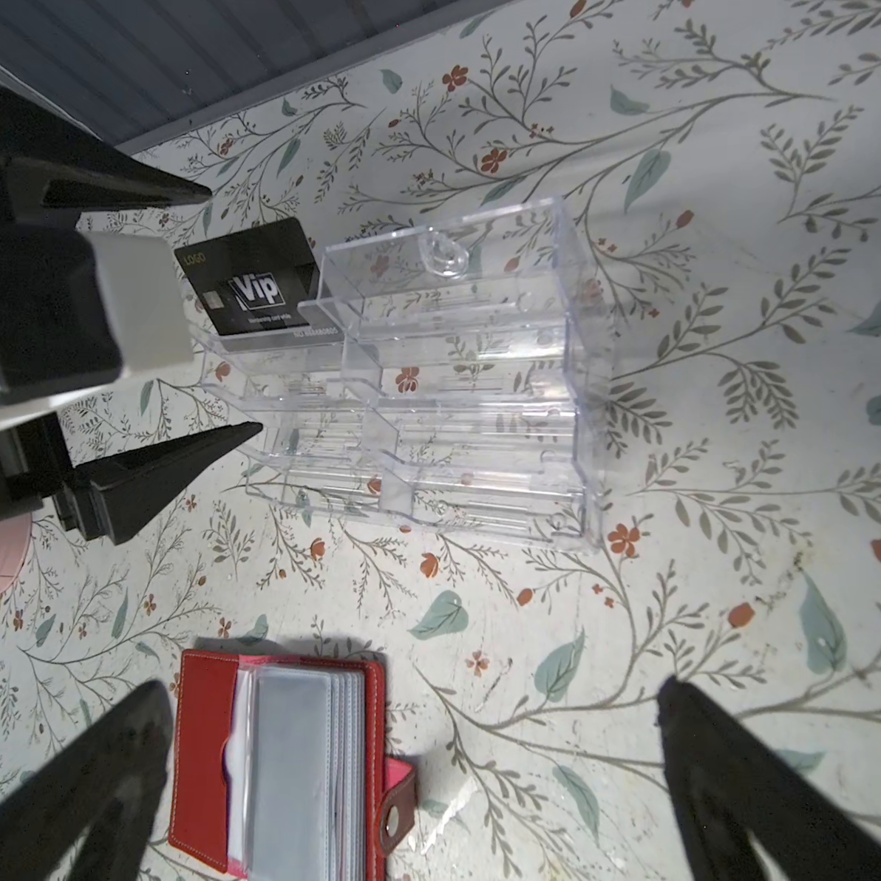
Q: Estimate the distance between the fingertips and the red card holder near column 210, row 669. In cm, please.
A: 27.0
